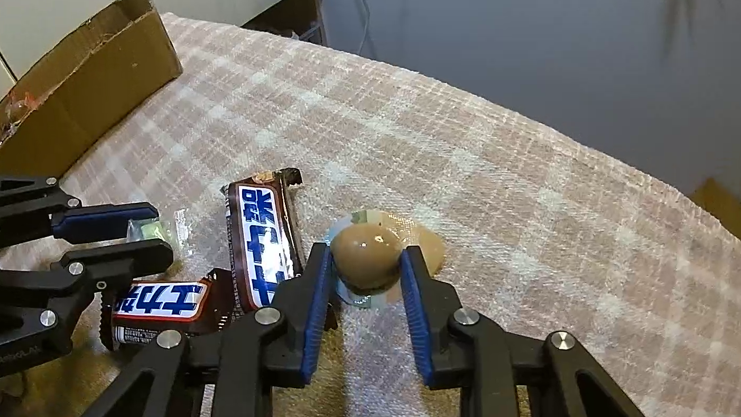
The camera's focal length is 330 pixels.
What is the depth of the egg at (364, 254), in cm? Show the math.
Physical size ≈ 2.5 cm
Edges: (359, 288), (370, 223)
Size in pixels = √((370 - 359)² + (288 - 223)²) = 66 px
Distance = focal length · physical size / size in pixels = 330 · 2.5 / 66 = 12.5 cm
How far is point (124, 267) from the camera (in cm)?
10.7
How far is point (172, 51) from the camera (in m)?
0.217
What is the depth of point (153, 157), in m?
0.180
